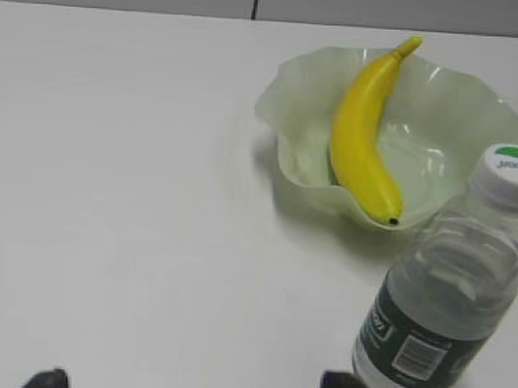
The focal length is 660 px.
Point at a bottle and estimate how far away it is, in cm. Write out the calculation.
Position in the image: (441, 299)
Endpoints: (416, 243), (506, 312)
Span in the image = √((506 - 416)² + (312 - 243)²) = 113 px
True span ≈ 5.5 cm
Depth = focal length × true span / span in the image = 660 × 5.5 / 113 = 32.1 cm
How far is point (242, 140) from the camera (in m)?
0.569
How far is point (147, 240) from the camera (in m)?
0.481
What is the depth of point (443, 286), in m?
0.330
